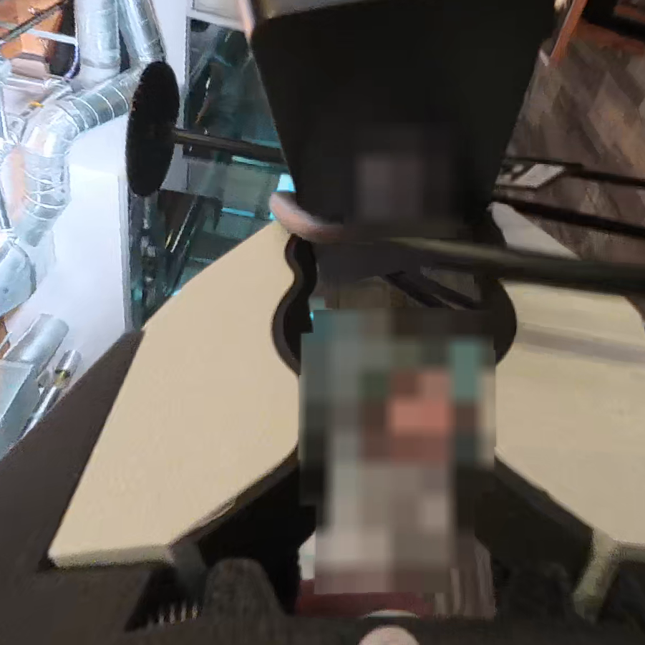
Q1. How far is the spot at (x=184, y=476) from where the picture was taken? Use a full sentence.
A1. The spot at (x=184, y=476) sits 74 mm from the camera.

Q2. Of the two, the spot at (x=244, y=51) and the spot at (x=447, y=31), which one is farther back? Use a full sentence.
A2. Comparing the spot at (x=244, y=51) with the spot at (x=447, y=31), the object at greater depth is the spot at (x=244, y=51).

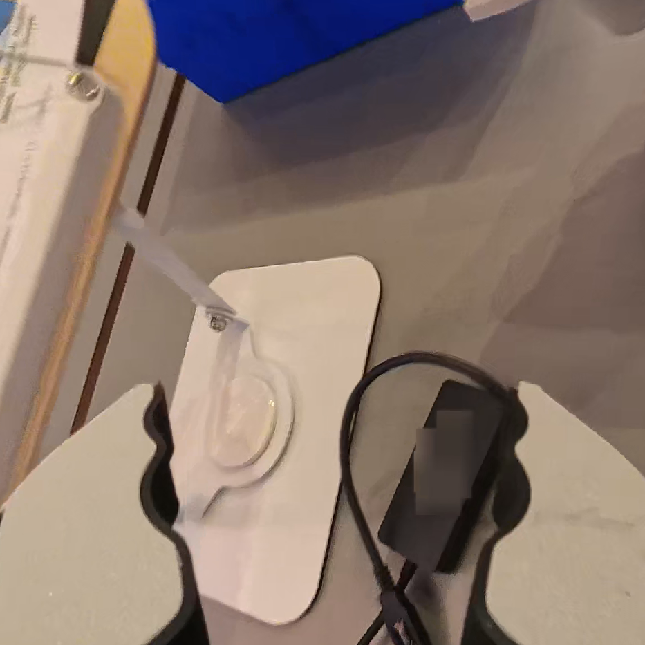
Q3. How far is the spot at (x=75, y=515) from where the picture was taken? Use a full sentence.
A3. The spot at (x=75, y=515) sits 83 mm from the camera.

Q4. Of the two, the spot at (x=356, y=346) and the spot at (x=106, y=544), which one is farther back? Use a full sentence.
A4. Comparing the spot at (x=356, y=346) with the spot at (x=106, y=544), the object at greater depth is the spot at (x=356, y=346).

